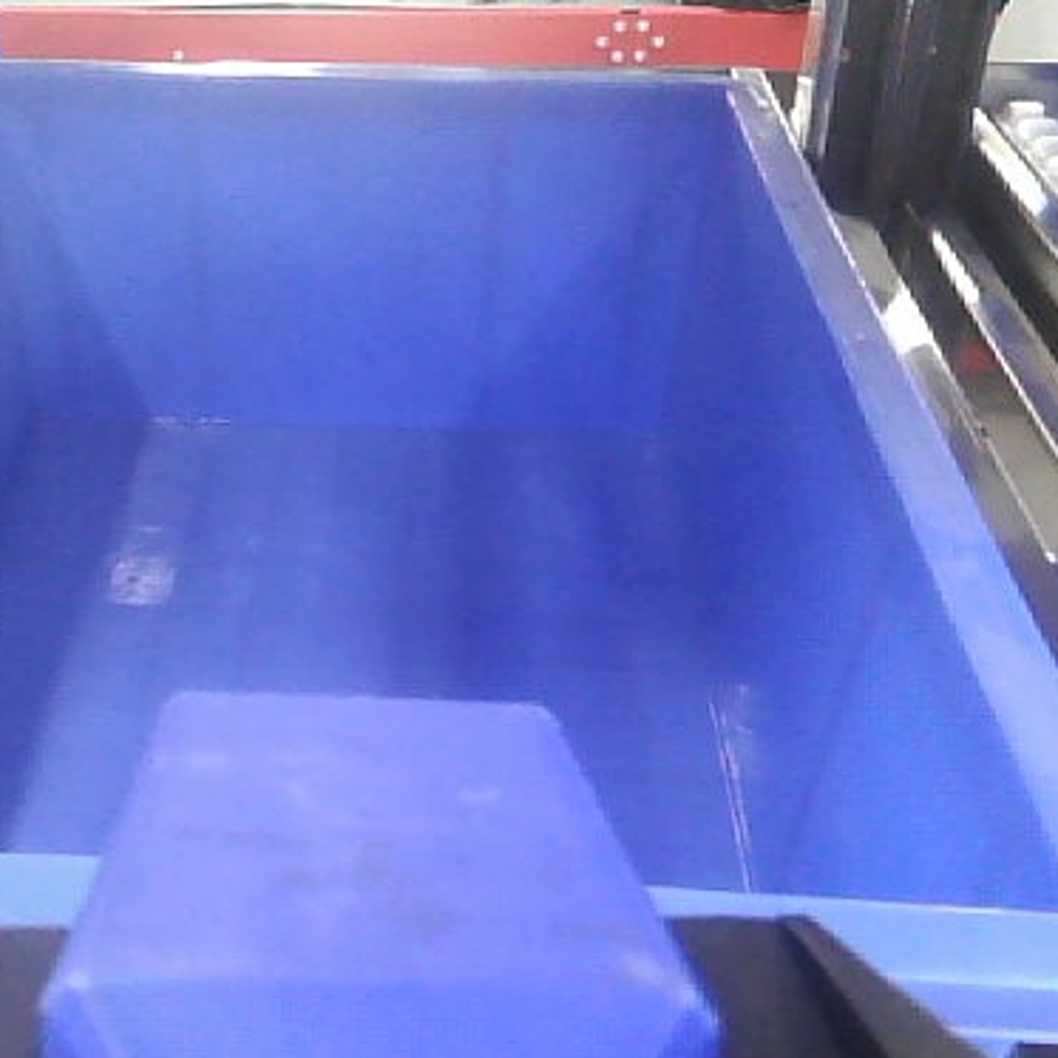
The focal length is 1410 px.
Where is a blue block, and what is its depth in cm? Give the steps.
Location: (381, 1033)
Edge pixels: (46, 1028), (716, 1028)
Size in the image = 716 - 46 = 670 px
Real size ≈ 3.8 cm
Distance from the camera = focal length · real size / size in the image = 1410 · 3.8 / 670 = 8.0 cm
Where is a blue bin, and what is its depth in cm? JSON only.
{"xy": [134, 390], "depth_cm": 68.4}
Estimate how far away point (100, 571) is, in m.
0.598
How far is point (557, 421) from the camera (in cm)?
68.2
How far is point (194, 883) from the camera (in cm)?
8.9
